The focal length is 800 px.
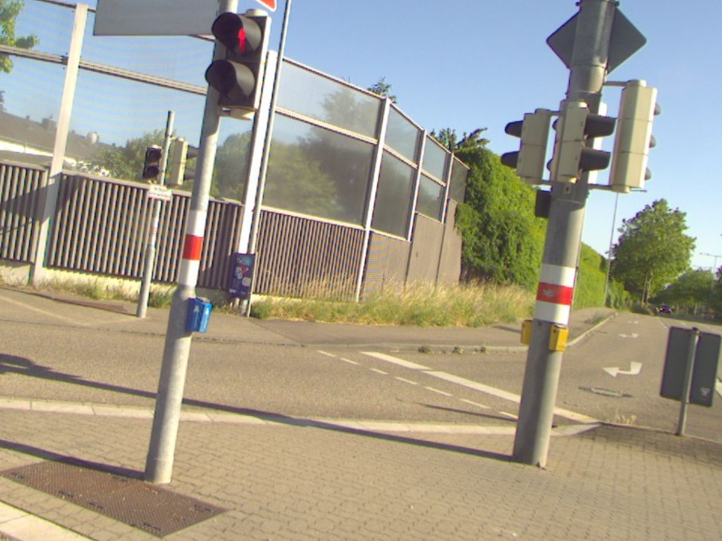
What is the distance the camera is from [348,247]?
18957 mm

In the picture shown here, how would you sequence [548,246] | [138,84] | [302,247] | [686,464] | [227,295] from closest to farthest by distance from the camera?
[686,464] < [138,84] < [227,295] < [302,247] < [548,246]

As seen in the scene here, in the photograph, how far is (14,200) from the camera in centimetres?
1422

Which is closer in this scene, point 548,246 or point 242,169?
point 242,169

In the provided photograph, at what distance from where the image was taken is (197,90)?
15665mm

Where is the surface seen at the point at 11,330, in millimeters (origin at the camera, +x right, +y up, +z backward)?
(-4841, -813, -10565)

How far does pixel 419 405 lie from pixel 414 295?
9.98 m

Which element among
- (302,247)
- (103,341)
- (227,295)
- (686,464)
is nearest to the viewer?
(686,464)

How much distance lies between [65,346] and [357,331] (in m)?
7.42

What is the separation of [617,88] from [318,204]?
11622mm

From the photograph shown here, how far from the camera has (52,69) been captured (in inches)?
569

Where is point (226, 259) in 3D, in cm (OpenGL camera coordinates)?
(-278, 20, -1621)

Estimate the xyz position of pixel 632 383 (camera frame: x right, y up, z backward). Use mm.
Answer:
(4851, -1970, -15557)

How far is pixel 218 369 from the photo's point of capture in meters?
9.87

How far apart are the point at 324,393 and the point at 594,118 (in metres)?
4.30

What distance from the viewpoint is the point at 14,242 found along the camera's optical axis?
14252 mm

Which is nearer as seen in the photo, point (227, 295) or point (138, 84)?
point (138, 84)

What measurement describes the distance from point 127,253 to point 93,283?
0.86 metres

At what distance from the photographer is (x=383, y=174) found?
20.4m

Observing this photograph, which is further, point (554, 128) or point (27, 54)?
point (27, 54)

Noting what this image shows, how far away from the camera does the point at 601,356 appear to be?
21205 mm

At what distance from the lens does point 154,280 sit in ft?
50.7

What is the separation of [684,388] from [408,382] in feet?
11.4
